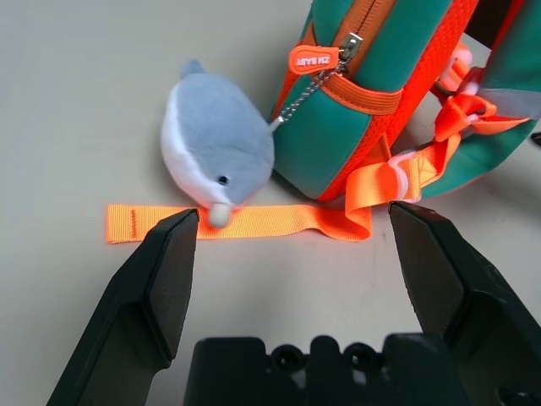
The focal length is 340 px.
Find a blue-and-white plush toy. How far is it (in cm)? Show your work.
Location: (215, 139)
Edges: (169, 171), (251, 104)
Size in pixels = √((251 − 169)² + (171 − 104)²) = 106 px
True size ≈ 6.3 cm
Depth = focal length × true size ÷ size in pixels = 340 × 6.3 ÷ 106 = 20.2 cm
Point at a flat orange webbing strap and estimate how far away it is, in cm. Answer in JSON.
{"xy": [262, 223], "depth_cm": 24.0}
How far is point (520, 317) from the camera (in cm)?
6.6
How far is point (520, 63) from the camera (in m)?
0.196
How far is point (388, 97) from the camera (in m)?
0.179
